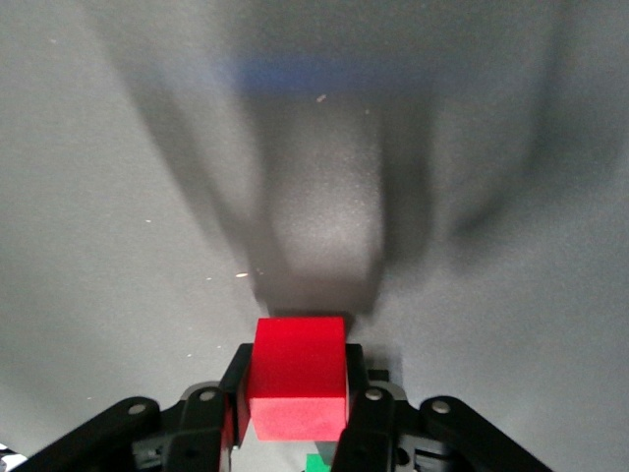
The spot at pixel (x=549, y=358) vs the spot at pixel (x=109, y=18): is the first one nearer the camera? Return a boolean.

False

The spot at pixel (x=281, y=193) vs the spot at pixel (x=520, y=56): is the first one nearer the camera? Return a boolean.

False

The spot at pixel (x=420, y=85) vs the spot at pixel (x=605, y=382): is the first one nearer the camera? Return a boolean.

True

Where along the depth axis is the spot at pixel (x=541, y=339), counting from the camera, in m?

0.158

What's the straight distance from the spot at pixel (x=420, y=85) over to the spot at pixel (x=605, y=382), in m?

0.167

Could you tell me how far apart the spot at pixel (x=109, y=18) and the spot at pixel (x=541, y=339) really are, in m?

0.187

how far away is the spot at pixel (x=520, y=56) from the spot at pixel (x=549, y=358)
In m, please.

0.134

